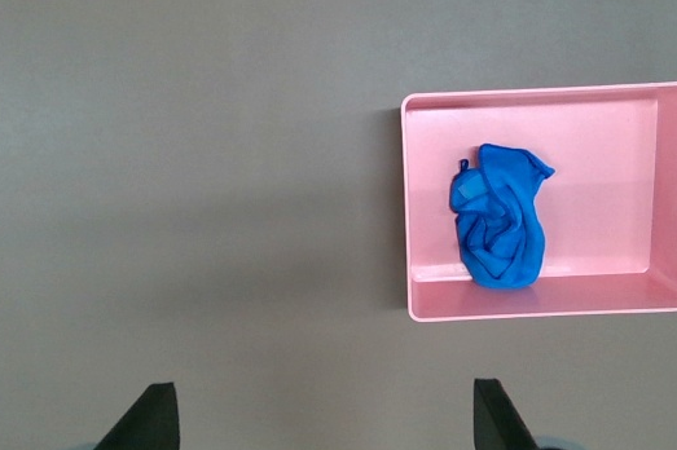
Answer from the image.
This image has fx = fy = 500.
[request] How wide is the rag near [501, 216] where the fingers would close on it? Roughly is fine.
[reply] It's about 99 mm across.
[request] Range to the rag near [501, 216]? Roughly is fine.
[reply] Maybe 589 mm.
